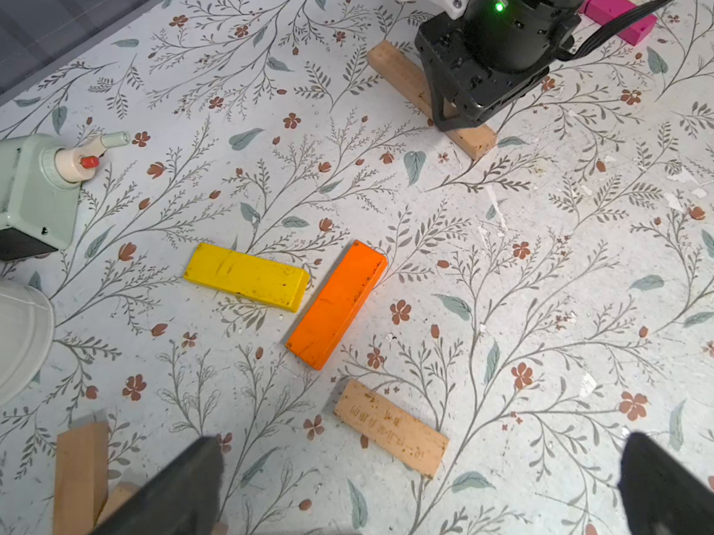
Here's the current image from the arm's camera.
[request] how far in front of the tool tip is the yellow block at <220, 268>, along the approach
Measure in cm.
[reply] 19.6 cm
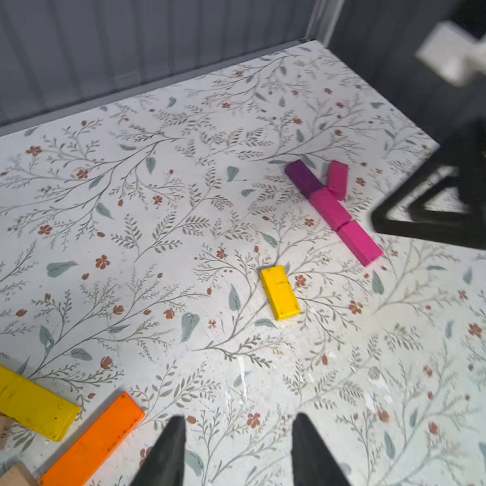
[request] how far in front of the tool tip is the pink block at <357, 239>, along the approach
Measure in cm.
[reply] 30.5 cm
